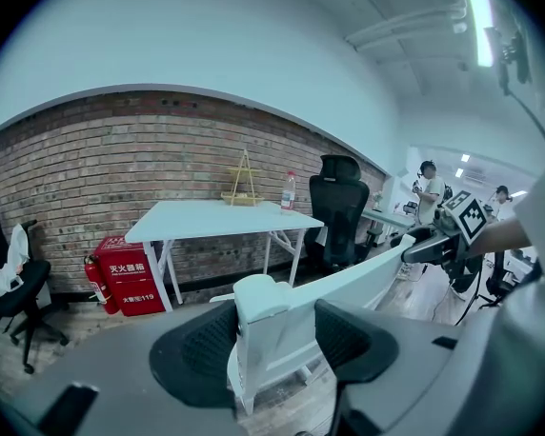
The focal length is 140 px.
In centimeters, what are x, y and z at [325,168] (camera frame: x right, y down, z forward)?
(38.2, -36.1, 99.6)

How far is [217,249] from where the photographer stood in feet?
3.54

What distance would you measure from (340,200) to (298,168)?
0.52 m

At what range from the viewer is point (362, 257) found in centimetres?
106.2

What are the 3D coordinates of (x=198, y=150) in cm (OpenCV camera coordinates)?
(-47.1, -43.7, 83.5)

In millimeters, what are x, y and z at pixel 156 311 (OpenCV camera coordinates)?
(-818, 641, 727)

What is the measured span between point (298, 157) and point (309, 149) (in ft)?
0.48

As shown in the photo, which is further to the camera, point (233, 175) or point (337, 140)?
point (337, 140)

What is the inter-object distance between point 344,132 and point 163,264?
1.80 m

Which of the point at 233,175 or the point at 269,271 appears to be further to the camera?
the point at 269,271

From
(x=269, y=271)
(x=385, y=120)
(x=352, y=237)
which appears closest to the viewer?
(x=352, y=237)

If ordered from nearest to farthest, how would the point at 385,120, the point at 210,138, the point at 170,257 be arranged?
the point at 170,257
the point at 210,138
the point at 385,120

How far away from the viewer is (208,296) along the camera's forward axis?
39.66 inches

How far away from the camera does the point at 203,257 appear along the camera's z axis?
40.48 inches

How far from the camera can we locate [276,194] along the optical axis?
1.22 meters

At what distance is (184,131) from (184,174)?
10.70 inches

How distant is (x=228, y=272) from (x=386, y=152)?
110.23 inches

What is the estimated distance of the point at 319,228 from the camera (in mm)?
1127

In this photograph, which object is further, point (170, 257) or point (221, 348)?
point (170, 257)

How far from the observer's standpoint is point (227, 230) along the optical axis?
458mm

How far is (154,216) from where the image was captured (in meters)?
0.51

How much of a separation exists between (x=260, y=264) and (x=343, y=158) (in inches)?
44.35

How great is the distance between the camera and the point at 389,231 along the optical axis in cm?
312.2
